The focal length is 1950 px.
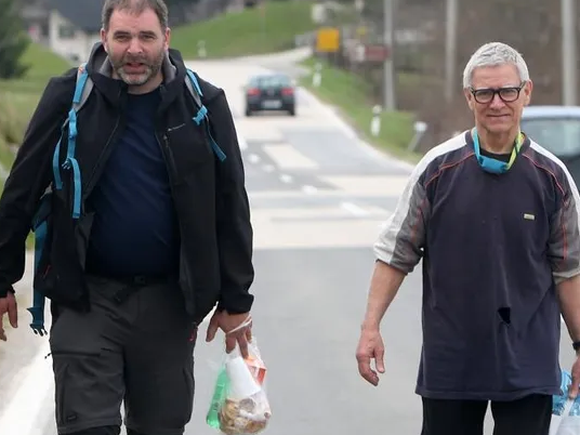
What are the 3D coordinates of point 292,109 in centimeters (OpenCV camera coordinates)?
(10, -407, 7406)

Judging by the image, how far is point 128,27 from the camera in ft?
19.6

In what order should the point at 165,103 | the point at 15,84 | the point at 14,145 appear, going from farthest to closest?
the point at 15,84 → the point at 14,145 → the point at 165,103

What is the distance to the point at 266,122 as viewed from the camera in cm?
7044

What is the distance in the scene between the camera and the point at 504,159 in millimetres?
6168

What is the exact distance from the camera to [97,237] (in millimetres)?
6115

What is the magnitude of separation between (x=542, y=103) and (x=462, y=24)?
25.4ft

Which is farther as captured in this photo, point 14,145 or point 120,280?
point 14,145

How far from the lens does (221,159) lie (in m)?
6.19

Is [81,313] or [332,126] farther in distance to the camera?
[332,126]

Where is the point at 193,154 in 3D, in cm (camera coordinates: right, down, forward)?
(-30, -20, 608)

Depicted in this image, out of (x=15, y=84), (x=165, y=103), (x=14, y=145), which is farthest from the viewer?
(x=15, y=84)

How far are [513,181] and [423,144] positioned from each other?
5478cm

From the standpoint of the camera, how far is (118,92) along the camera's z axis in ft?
19.9

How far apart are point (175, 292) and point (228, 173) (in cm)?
41

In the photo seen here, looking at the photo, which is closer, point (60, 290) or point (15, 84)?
point (60, 290)

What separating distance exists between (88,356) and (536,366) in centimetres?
139

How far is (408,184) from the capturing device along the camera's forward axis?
21.0 feet

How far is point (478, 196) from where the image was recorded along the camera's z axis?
612cm

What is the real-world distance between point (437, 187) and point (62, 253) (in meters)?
1.20

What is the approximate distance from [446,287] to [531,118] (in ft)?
55.4

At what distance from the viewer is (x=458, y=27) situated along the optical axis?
68.1m

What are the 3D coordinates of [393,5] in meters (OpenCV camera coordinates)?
(4.07, -8.35, 77.54)
